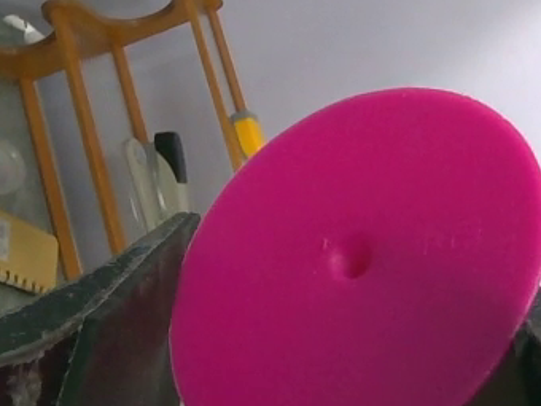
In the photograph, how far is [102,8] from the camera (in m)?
0.96

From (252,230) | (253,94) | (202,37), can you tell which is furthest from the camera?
(253,94)

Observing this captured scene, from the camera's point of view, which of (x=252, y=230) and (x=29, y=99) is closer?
(x=252, y=230)

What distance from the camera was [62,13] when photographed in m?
0.70

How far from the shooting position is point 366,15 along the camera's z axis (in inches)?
33.94

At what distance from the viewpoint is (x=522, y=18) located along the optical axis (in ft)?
2.66

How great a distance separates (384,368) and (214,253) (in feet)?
0.14

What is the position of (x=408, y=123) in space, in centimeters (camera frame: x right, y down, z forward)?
(2.5, -1.4, 11.0)

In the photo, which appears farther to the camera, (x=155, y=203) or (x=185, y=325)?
(x=155, y=203)

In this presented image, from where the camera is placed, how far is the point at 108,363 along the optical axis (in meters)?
0.10

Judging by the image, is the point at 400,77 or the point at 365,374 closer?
the point at 365,374

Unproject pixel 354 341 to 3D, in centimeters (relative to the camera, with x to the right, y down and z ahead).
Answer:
(1.3, 2.2, 10.0)

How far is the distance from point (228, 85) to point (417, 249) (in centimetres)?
70.1

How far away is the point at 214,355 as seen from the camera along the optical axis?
4.50 inches

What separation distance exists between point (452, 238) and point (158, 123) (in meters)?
0.85

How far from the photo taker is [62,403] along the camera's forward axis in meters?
0.08

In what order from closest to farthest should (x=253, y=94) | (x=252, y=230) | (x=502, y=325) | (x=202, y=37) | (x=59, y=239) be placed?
(x=502, y=325) → (x=252, y=230) → (x=202, y=37) → (x=59, y=239) → (x=253, y=94)

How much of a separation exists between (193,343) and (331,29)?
81.0 cm

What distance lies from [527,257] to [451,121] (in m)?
0.03

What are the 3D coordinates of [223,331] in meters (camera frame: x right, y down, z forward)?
(-0.008, 0.023, 0.115)

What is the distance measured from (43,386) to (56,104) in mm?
878

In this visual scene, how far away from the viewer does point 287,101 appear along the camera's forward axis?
2.919 feet

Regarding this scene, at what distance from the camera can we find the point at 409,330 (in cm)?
9.6
